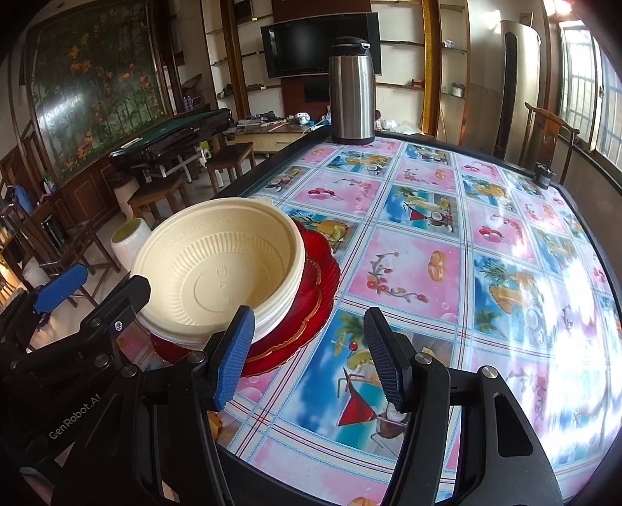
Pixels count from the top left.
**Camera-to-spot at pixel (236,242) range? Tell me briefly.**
9.1 inches, roughly.

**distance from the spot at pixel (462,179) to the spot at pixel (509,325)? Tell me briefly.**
Around 14.1 inches.

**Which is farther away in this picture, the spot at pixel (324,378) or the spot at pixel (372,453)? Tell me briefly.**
I'd go with the spot at pixel (324,378).

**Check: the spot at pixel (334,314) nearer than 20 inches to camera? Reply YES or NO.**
YES

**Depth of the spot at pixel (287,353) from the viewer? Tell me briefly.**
Somewhere near 6.4 inches.

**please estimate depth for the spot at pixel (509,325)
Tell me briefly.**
It's roughly 7.5 inches from the lens.

